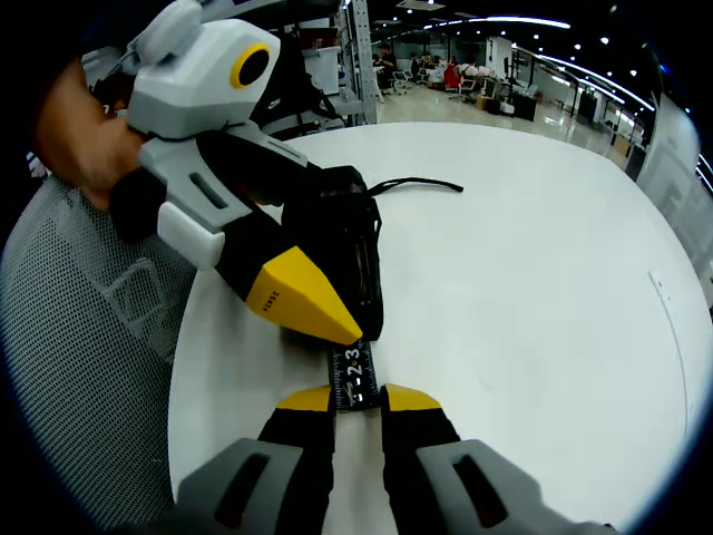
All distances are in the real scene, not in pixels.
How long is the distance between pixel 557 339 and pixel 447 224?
5.53 inches

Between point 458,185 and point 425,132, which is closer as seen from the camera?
point 458,185

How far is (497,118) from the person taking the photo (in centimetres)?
274.8

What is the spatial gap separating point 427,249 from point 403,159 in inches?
6.62

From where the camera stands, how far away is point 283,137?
853 millimetres

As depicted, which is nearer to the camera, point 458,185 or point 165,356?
point 165,356

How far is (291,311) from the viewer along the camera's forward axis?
0.294ft

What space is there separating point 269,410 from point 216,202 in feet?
0.398

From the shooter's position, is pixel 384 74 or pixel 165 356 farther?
pixel 384 74

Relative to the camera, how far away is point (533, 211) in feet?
0.694

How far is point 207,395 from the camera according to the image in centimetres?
12.6

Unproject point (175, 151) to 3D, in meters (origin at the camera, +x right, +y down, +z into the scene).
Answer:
(-0.090, -0.060, 0.076)

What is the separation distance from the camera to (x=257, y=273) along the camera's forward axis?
0.269 feet

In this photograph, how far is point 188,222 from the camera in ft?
0.232

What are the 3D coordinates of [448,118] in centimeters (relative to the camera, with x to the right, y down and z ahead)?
(121.3, -215.3, 255.6)

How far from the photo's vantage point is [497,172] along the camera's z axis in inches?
10.38

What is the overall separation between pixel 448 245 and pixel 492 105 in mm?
4678

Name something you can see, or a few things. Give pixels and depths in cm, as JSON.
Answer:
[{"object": "tape measure", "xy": [339, 239], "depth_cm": 10.2}, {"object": "blade", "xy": [353, 368], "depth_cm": 11.7}]
